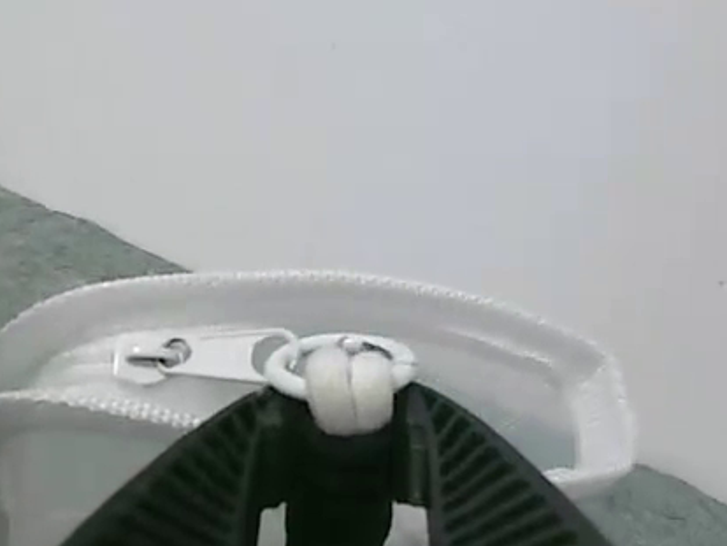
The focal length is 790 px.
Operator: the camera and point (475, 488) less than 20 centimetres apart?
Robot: yep
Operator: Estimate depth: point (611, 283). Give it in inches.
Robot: 17.5
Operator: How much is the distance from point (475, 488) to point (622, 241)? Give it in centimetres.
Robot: 35.7
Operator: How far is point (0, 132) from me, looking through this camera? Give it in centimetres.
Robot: 53.6
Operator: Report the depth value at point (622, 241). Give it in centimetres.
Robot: 43.4
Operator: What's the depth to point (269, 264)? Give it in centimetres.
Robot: 51.0
